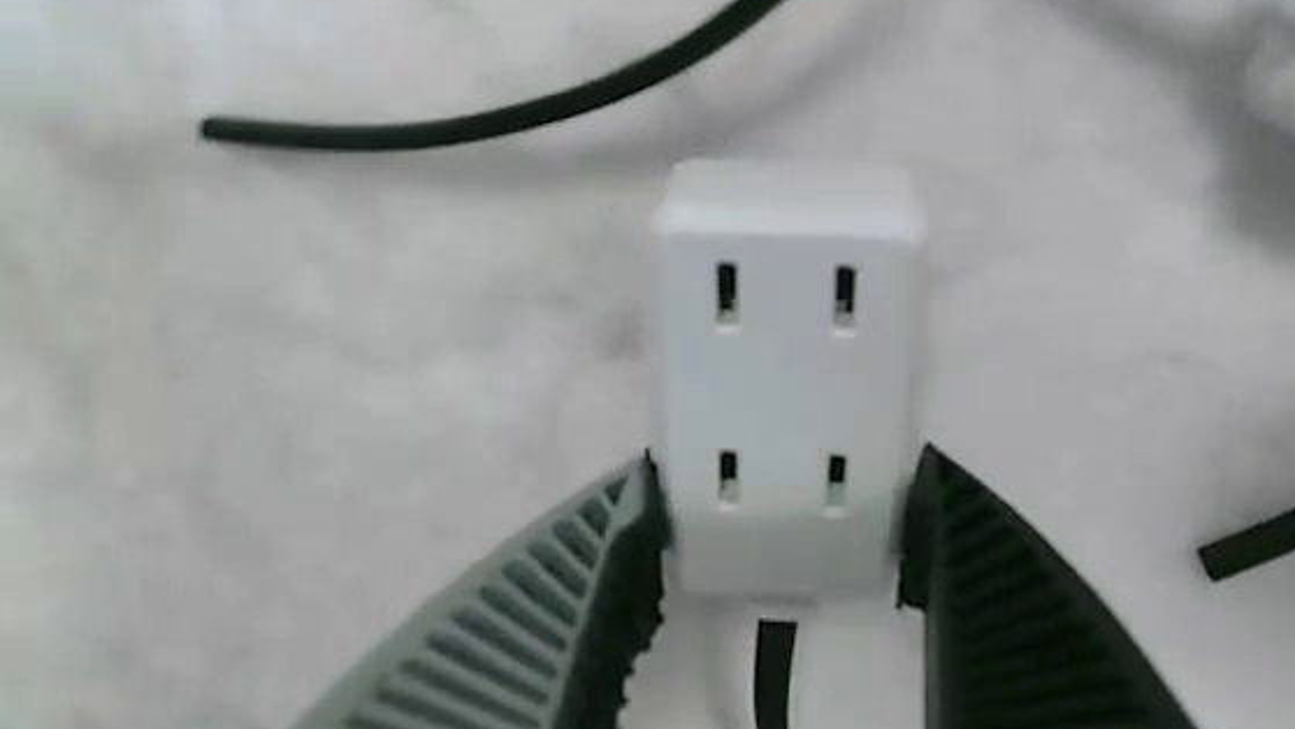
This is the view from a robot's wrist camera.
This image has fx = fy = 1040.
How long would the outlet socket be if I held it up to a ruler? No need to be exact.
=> It comes to about 5 cm.
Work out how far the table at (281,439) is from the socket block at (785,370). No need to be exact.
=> approx 8 cm
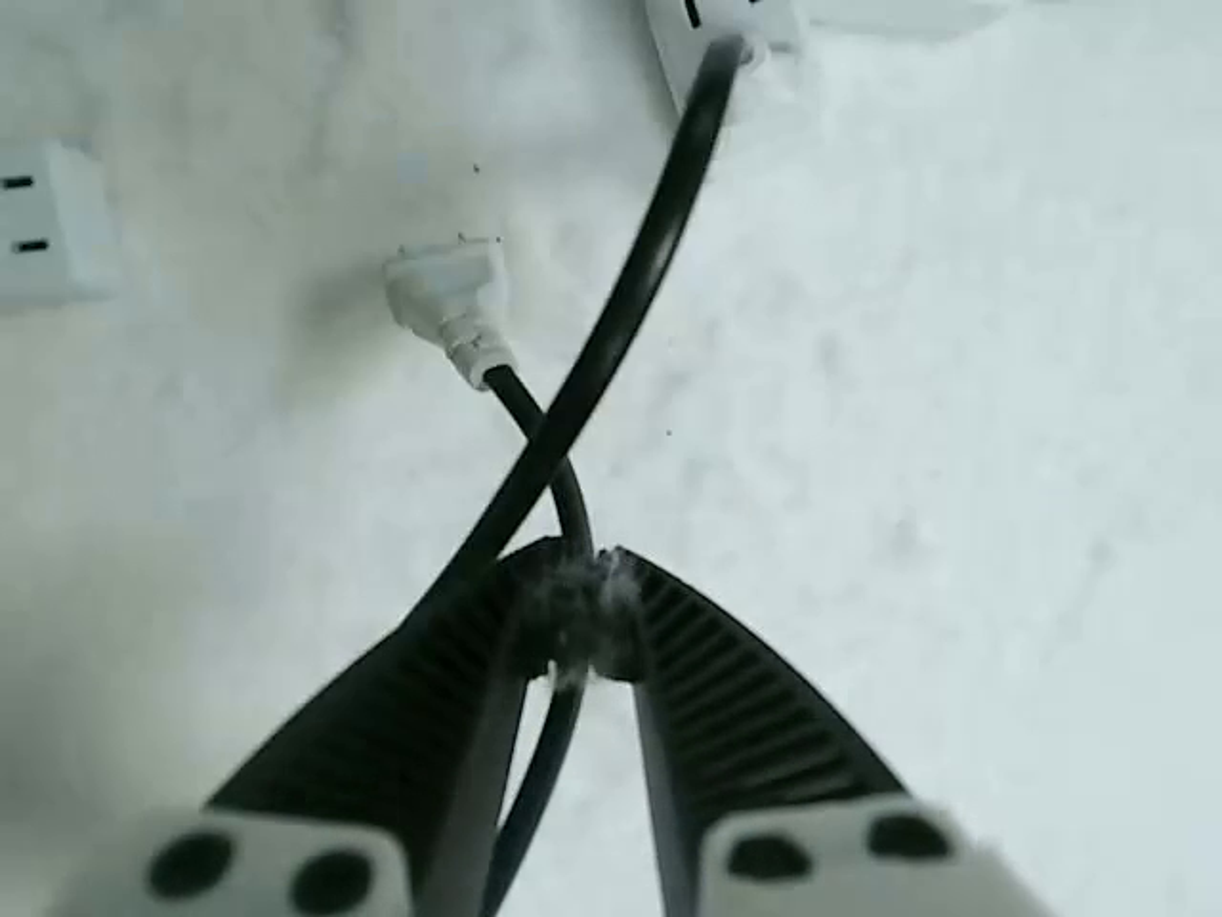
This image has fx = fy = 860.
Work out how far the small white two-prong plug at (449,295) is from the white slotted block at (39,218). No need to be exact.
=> approx 8 cm
